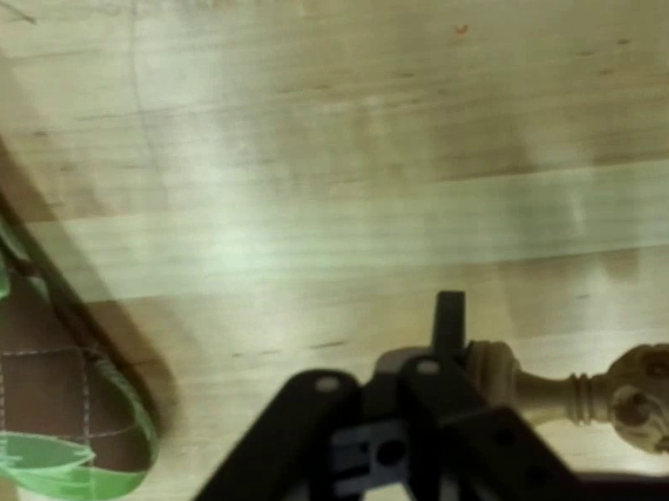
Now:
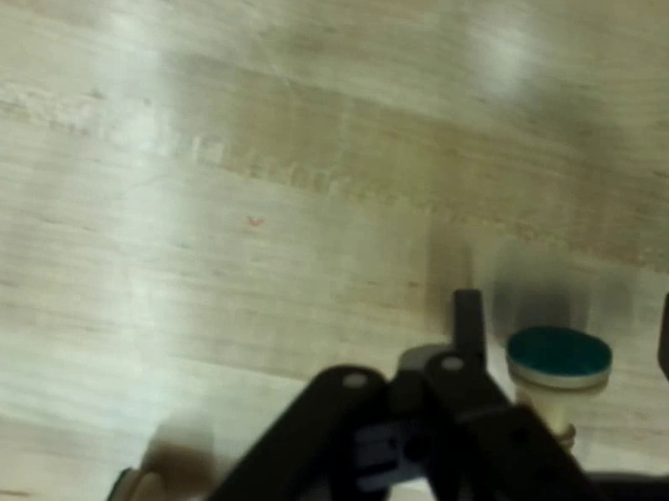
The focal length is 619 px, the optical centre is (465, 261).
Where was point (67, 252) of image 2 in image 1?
[308, 116]
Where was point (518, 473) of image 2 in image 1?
on the gripper
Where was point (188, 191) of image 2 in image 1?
[393, 19]
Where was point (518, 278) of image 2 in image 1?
out of view
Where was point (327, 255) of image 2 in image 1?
[536, 39]
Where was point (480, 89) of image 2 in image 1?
out of view
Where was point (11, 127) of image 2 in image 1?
[225, 13]
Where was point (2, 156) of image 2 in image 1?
[226, 43]
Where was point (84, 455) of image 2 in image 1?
[379, 295]
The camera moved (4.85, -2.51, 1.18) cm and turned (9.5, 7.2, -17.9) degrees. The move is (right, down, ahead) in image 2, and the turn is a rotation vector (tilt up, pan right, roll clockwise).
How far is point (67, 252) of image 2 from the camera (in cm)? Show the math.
Same point in image 1: (308, 116)
Lens distortion: small
Without the rotation = (308, 116) rotated by (-9.5, -7.2, 17.9) degrees = (267, 163)
Shift in x = 267 - 67 = 200 px
Pixels from centre = 267 - 465 = -198 px
Depth = (focal length × move right - pixels from centre × move ahead) / shift = (619 × 4.85 - (-198) × 1.18) / 200 = (3002.15 - (-233.64)) / 200 = 3235.79 / 200 = 16.2 cm
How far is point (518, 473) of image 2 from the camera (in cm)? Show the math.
Same point in image 1: it moves with the camera, so can't triangulate
Depth by eye ≈ 8.6 cm
